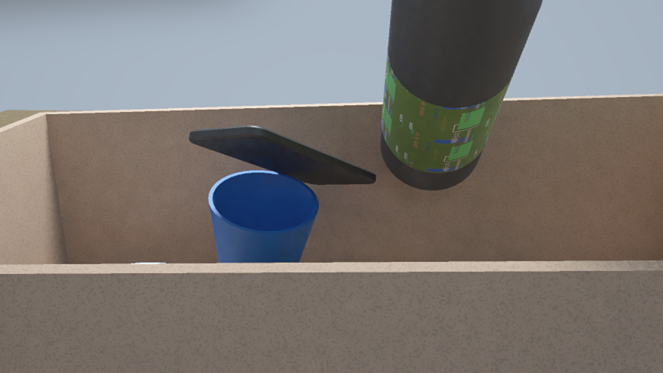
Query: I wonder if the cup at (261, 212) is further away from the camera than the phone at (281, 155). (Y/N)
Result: Y
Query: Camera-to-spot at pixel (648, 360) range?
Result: 0.300 metres
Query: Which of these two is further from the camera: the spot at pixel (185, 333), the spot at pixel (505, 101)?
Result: the spot at pixel (505, 101)
